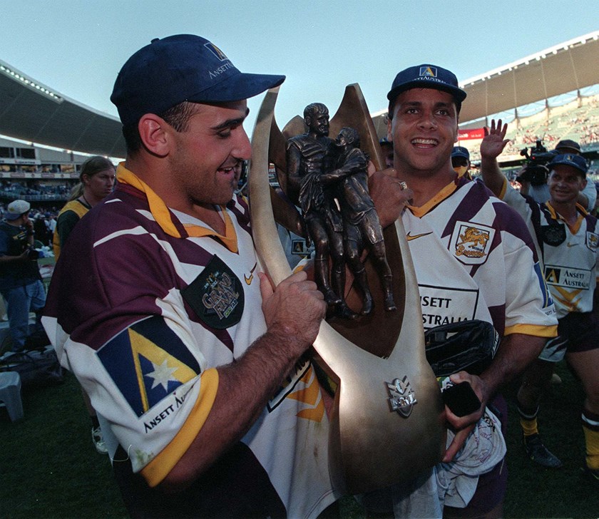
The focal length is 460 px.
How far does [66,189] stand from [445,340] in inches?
1891

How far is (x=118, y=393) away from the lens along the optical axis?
3.65 ft

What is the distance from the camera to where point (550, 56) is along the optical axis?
105 feet

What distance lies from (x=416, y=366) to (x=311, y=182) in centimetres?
73

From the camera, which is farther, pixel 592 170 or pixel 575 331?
pixel 592 170

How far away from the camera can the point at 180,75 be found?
139 centimetres

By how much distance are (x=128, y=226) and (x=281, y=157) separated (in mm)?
709

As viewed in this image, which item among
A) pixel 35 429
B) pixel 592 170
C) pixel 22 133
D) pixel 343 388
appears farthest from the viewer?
pixel 22 133

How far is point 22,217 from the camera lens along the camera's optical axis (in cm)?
644

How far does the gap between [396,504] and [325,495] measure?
1.30ft

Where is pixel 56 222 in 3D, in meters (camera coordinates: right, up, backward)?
(-1.98, 0.30, -3.78)

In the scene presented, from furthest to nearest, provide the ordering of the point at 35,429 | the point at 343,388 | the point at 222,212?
the point at 35,429, the point at 222,212, the point at 343,388

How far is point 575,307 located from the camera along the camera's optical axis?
3.74 metres

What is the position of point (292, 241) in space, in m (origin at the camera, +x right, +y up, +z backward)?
(-0.04, 0.11, -2.75)

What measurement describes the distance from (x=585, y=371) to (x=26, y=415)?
205 inches

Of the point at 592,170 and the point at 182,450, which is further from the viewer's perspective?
the point at 592,170

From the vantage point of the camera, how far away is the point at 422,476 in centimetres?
180

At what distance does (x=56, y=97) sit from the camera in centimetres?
3450

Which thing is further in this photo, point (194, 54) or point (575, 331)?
point (575, 331)

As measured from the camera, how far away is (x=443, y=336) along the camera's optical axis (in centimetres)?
166

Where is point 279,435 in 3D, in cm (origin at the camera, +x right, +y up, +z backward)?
(-7, -60, -159)

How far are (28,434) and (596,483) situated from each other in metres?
4.82

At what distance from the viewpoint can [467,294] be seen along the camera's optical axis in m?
1.81
